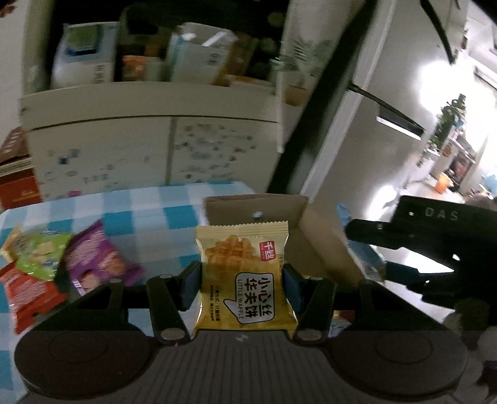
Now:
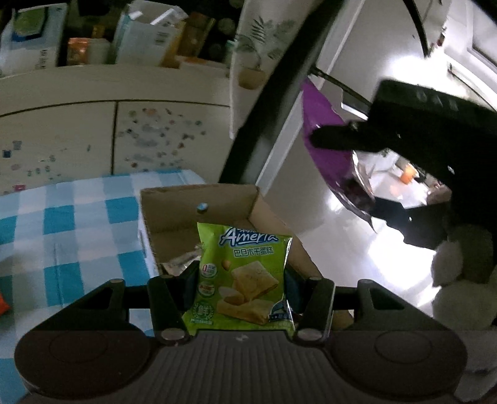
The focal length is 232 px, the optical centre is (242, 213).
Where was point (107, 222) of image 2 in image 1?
[165, 228]
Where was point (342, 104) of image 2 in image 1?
[379, 118]
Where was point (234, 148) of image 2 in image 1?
[281, 161]
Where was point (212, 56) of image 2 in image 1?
[256, 74]
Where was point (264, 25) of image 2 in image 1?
[304, 45]
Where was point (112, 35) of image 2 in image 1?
[164, 54]
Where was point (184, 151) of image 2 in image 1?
[236, 163]
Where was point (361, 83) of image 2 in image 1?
[395, 97]
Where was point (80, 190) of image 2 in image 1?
[137, 197]
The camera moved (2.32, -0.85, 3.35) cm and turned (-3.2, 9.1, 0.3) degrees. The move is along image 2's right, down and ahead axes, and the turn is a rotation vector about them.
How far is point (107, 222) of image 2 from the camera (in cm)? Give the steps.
Same point in image 1: (165, 228)
Lens distortion: too large to triangulate
Estimated depth ≈ 30.1 cm
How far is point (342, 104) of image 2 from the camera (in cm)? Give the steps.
Same point in image 1: (379, 118)
Lens distortion: too large to triangulate
Estimated depth ≈ 44.2 cm
